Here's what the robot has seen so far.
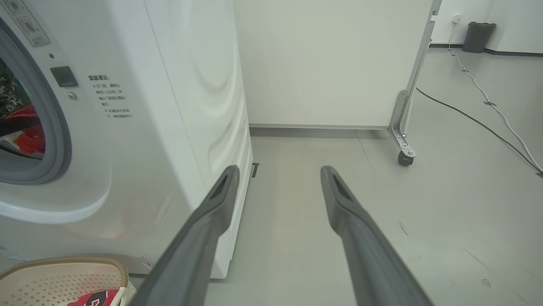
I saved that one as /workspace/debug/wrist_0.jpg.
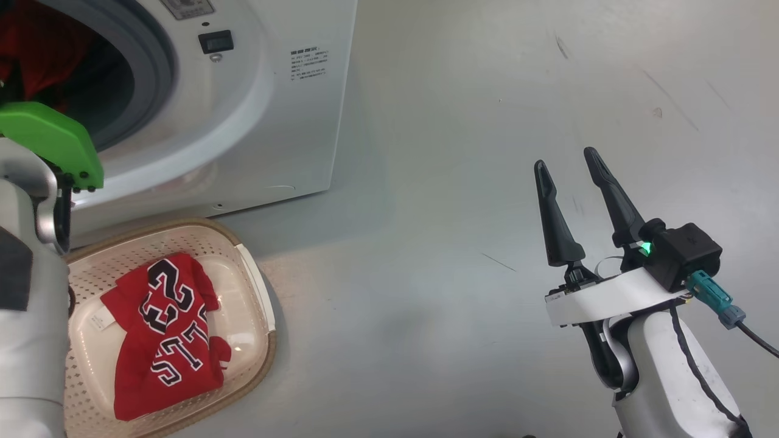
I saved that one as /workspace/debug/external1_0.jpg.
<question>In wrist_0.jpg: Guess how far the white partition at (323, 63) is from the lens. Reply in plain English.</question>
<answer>Looking through the camera, the white partition at (323, 63) is about 712 mm away.</answer>
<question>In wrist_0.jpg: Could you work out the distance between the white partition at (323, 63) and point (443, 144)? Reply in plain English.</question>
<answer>Straight-line distance, the white partition at (323, 63) to point (443, 144): 609 mm.</answer>
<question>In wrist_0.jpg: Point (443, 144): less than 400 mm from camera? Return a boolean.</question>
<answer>false</answer>
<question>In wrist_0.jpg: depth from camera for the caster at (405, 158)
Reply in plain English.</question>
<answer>The depth of the caster at (405, 158) is 719 mm.</answer>
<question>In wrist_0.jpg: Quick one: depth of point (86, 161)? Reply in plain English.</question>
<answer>Point (86, 161) lies at roughly 273 mm from the camera.</answer>
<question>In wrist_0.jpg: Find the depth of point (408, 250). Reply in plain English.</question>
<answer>Along the camera's viewing axis, point (408, 250) is 503 mm out.</answer>
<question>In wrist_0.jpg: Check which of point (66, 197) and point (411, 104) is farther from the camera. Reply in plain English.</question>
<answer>Seen from the camera, of point (66, 197) and point (411, 104) the further one is point (411, 104).</answer>
